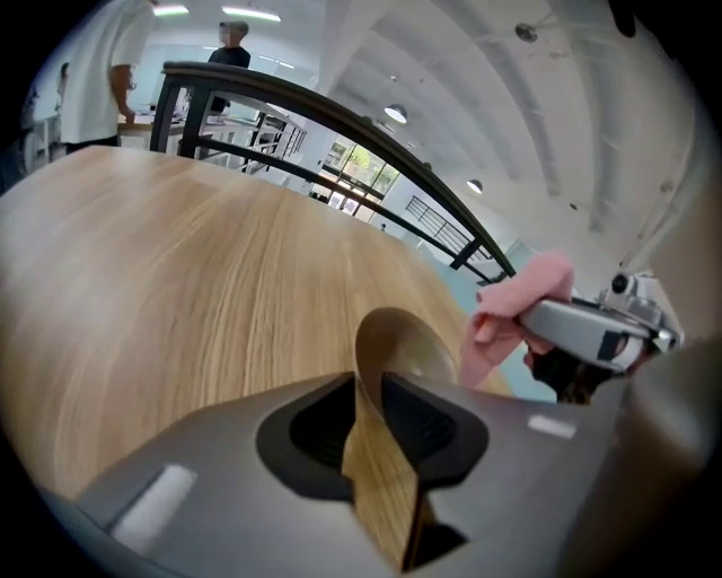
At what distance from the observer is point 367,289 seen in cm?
26.4

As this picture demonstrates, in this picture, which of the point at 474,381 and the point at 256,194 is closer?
the point at 474,381

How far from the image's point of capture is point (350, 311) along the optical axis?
0.693ft

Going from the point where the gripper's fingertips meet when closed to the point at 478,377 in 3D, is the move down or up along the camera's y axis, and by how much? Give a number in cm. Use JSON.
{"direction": "down", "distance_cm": 2.8}

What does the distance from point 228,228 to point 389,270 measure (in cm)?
29.3

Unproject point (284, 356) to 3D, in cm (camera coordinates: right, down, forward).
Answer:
(-6.8, 5.7, 13.0)

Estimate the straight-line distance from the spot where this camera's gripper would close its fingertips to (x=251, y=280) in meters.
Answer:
0.15

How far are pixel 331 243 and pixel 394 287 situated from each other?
143mm

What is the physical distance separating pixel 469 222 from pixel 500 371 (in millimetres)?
746

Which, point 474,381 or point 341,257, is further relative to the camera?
point 341,257

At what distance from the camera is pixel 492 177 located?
175.24 inches

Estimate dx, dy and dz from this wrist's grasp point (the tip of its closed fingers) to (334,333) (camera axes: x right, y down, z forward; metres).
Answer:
(-0.041, -0.006, 0.065)

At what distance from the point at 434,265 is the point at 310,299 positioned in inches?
21.27

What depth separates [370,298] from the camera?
0.25 m

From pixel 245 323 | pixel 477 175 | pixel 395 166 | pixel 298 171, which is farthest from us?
pixel 477 175

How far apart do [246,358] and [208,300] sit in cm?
6.5

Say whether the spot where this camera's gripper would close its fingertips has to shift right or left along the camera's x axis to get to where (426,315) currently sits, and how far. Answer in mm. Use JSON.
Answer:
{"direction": "right", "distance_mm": 107}

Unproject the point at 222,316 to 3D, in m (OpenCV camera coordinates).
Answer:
(-0.122, 0.024, 0.120)

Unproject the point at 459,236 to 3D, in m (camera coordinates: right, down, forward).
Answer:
(3.504, -1.972, 5.794)

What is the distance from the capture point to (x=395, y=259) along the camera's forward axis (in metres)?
0.42

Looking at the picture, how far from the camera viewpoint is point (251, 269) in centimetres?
16.8

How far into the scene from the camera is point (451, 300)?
45.6cm

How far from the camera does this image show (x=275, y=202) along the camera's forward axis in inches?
11.65

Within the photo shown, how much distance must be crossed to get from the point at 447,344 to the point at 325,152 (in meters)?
7.94

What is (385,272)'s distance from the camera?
33.7cm

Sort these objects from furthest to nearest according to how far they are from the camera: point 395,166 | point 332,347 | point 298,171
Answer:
1. point 395,166
2. point 298,171
3. point 332,347

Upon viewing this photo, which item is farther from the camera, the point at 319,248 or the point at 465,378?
the point at 319,248
